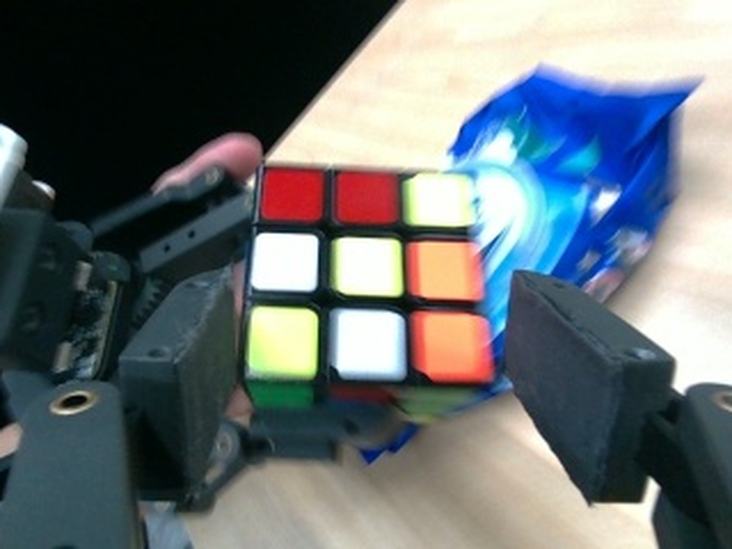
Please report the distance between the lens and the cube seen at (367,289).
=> 12.1 centimeters.
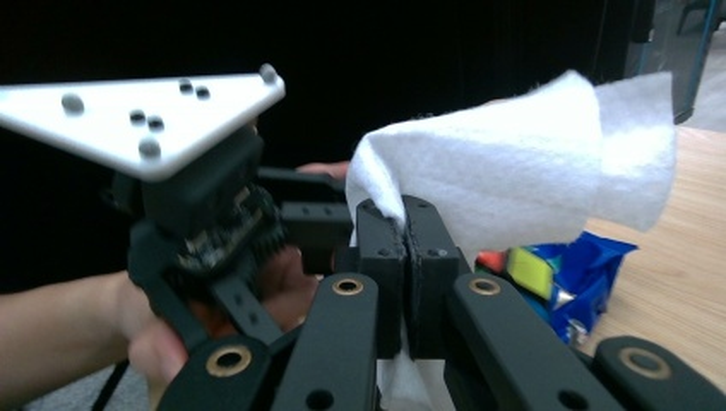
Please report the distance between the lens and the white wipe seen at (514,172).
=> 10.3 centimeters.
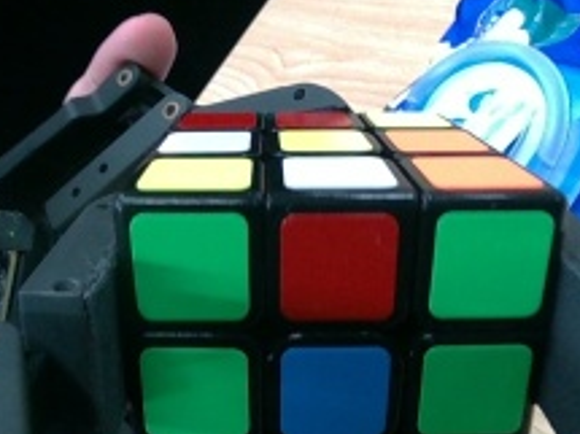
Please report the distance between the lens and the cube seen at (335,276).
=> 7.4 centimeters.
